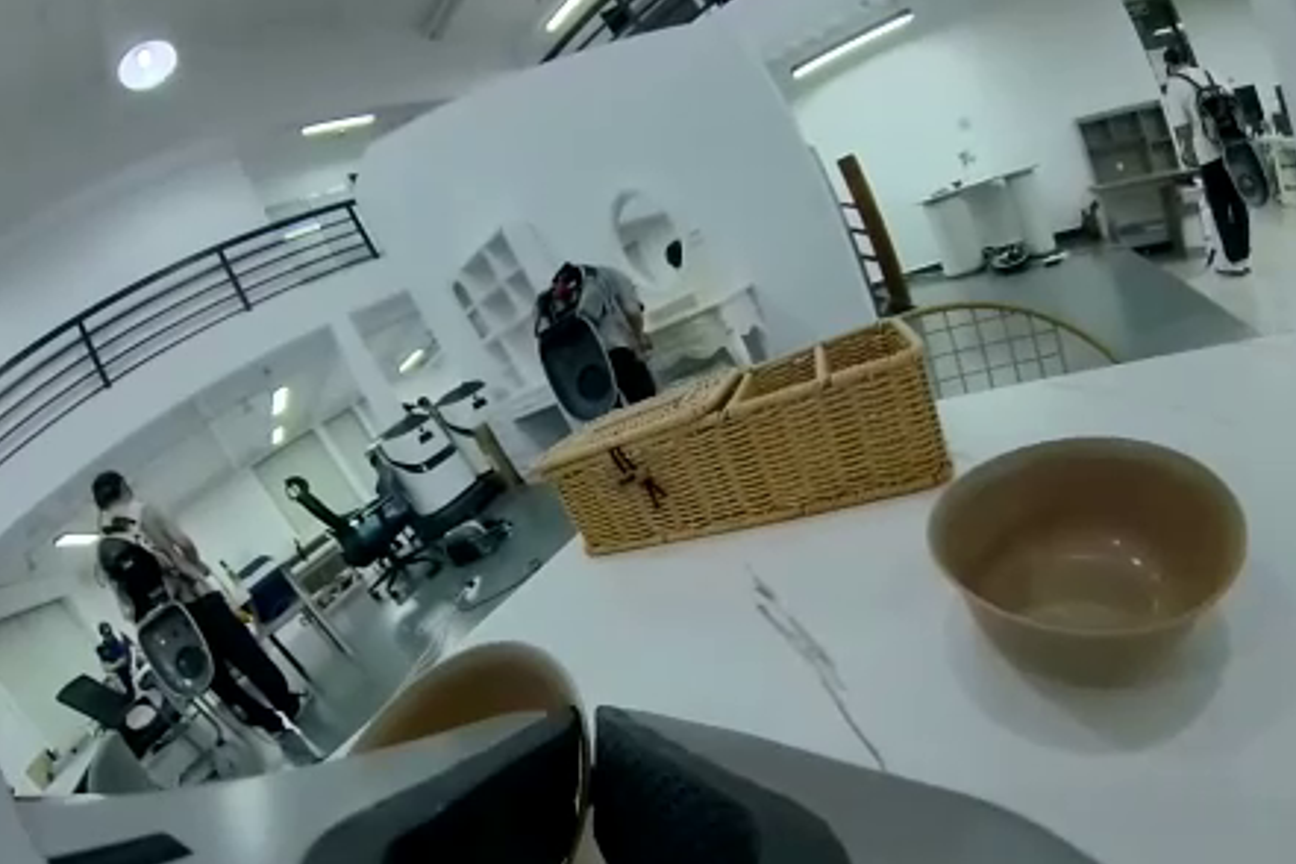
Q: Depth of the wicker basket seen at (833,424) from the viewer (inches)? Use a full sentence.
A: The wicker basket seen at (833,424) has a depth from the camera of 10.3 inches.
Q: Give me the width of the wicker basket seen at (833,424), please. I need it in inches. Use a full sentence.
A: The physical width of the wicker basket seen at (833,424) comes out to 4.5 inches.
